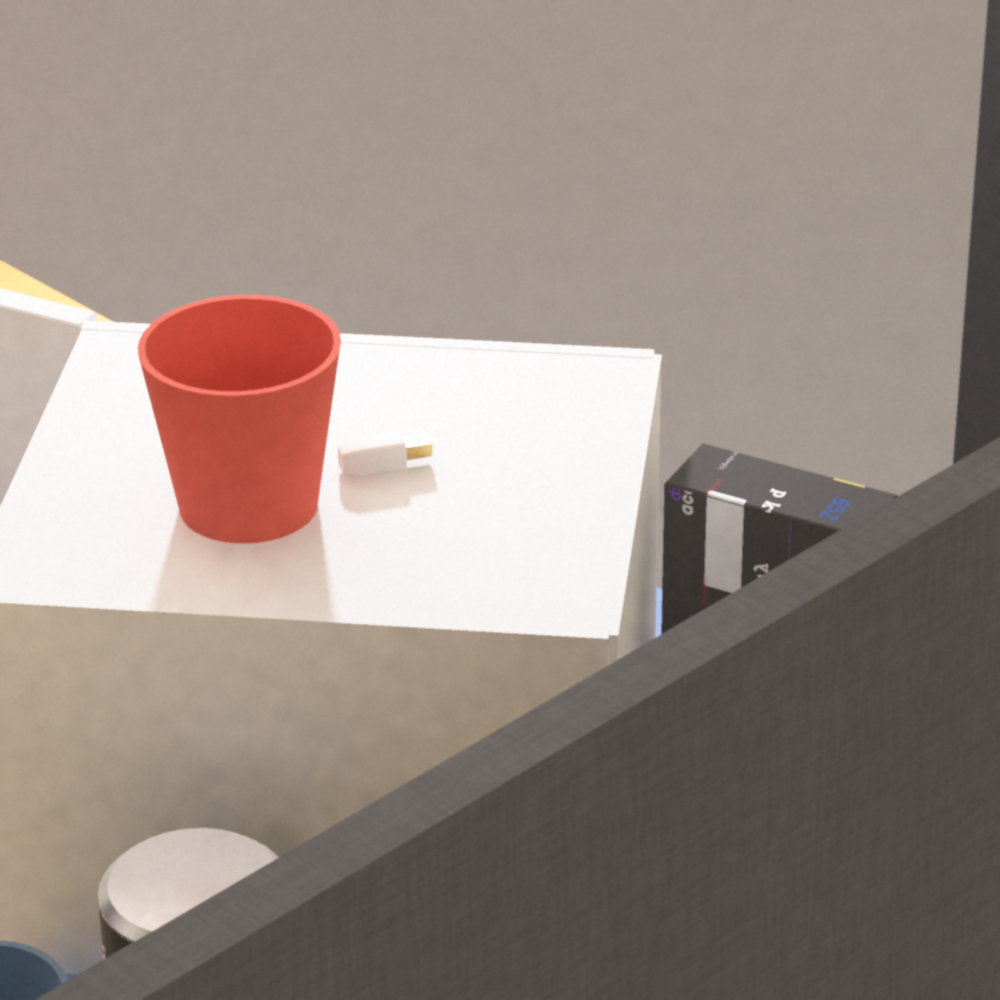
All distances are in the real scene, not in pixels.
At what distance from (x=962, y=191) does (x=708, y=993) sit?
2964 mm

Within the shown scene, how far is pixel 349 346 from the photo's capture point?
57.55 inches

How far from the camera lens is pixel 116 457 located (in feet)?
4.54

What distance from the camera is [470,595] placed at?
129.2 centimetres

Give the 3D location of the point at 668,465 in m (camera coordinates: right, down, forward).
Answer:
(0.176, -0.036, 3.424)

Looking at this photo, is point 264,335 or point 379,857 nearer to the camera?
point 379,857

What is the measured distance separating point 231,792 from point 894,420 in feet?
7.36

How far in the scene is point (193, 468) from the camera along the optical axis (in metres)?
1.31

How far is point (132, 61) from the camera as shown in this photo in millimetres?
4290

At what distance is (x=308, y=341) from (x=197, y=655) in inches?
5.48

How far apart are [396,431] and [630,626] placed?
139 millimetres

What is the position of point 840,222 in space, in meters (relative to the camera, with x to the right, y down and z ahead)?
(0.403, -0.328, 3.886)

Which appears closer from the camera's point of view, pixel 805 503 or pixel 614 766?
pixel 614 766

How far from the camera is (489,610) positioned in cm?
128.3

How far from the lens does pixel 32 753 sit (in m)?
1.33

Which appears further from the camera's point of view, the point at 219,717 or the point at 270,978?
the point at 219,717

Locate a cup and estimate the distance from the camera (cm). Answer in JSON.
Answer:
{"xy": [243, 437], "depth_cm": 128.9}

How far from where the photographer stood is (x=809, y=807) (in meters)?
1.08
